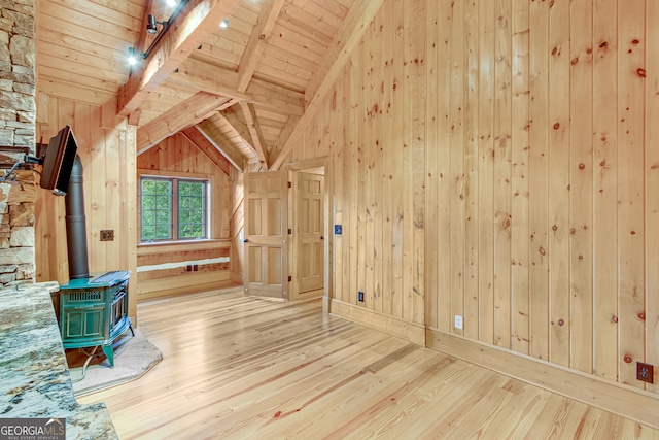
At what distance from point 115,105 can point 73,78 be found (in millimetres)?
423

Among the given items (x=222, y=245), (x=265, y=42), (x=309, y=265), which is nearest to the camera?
(x=265, y=42)

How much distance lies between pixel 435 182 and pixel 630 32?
1711mm

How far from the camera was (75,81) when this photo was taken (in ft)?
11.0

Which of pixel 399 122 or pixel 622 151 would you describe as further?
pixel 399 122

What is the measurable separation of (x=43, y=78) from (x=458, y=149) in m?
4.05

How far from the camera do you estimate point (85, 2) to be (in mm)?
2809

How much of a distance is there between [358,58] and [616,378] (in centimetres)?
397

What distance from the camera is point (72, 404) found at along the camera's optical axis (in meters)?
0.86

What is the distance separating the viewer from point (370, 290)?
402 centimetres

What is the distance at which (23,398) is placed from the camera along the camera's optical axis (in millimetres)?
886

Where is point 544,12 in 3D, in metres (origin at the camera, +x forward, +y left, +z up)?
(2.60, -1.70, 1.64)

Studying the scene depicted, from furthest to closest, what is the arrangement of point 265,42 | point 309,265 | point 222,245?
point 222,245, point 309,265, point 265,42

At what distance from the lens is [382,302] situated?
3.86m

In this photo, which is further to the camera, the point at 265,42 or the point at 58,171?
the point at 265,42

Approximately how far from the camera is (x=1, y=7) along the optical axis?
2471 millimetres

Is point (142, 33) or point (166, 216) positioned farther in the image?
point (166, 216)

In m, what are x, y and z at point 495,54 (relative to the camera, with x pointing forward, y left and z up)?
(2.87, -1.45, 1.45)

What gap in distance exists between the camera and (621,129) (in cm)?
227

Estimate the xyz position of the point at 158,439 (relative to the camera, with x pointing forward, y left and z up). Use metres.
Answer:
(1.99, 1.03, -1.32)

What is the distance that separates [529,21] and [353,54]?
2064 millimetres

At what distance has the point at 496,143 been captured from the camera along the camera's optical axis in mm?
2859

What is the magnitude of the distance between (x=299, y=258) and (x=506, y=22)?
3925 millimetres
